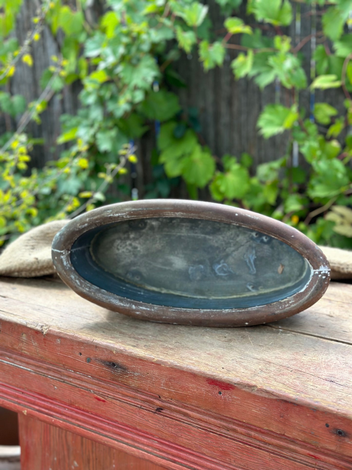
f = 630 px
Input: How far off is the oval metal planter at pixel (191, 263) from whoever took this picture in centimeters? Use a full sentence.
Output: The distance between the lens and the oval metal planter at pixel (191, 263) is 67 cm.
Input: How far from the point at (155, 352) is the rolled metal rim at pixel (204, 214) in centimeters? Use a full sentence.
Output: The distance of the rolled metal rim at pixel (204, 214) from the point at (155, 352) is about 14 cm.
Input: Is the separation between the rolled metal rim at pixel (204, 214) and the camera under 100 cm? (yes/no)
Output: Yes
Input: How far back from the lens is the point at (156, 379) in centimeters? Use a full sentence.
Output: By my estimate, the point at (156, 379) is 59 cm from the camera.
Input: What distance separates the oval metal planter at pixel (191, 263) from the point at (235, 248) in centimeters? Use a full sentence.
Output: Measured point to point, the oval metal planter at pixel (191, 263) and the point at (235, 248) are 5 cm apart.
